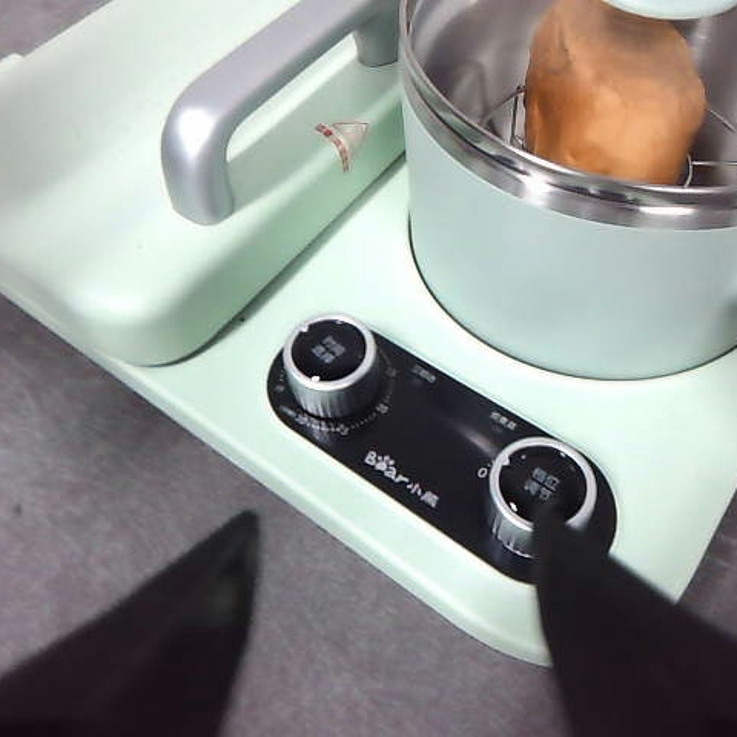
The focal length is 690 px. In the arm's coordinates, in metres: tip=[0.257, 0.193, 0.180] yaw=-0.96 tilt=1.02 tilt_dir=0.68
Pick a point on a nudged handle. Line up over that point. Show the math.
Nudged handle: at (247, 77)
Where the gripper would land: (435, 713)
Gap right in the picture ≈ -0.054 m
Gap up in the picture ≈ 0.177 m
Picture right, in the arm's axes = (cos(yaw), sin(yaw)) = (cos(-0.96), sin(-0.96)) = (0.574, -0.819)
Picture up, in the arm's axes = (-sin(yaw), cos(yaw)) = (0.819, 0.574)
Move = gap right × picture right + gap up × picture up = -0.054 × (0.574, -0.819) + 0.177 × (0.819, 0.574) = (0.114, 0.146) m
Goal = tip + move = (0.257, 0.193) + (0.114, 0.146) = (0.371, 0.339) m
Length of the move = √(0.114² + 0.146²) = 0.185 m
Already lined up (within 0.02 m)? 0.185 ≥ 0.02, so no
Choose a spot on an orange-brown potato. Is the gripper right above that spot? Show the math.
Orange-brown potato: at (616, 99)
Where the gripper would land: (435, 713)
Gap right in the picture ≈ 0.066 m
Gap up in the picture ≈ 0.145 m
Picture right, in the arm's axes = (cos(yaw), sin(yaw)) = (cos(-0.96), sin(-0.96)) = (0.574, -0.819)
Picture up, in the arm's axes = (-sin(yaw), cos(yaw)) = (0.819, 0.574)
Move = gap right × picture right + gap up × picture up = 0.066 × (0.574, -0.819) + 0.145 × (0.819, 0.574) = (0.157, 0.029) m
Goal = tip + move = (0.257, 0.193) + (0.157, 0.029) = (0.414, 0.222) m
Length of the move = √(0.157² + 0.029²) = 0.160 m
Lined up (within 0.02 m)? 0.160 ≥ 0.02, so no
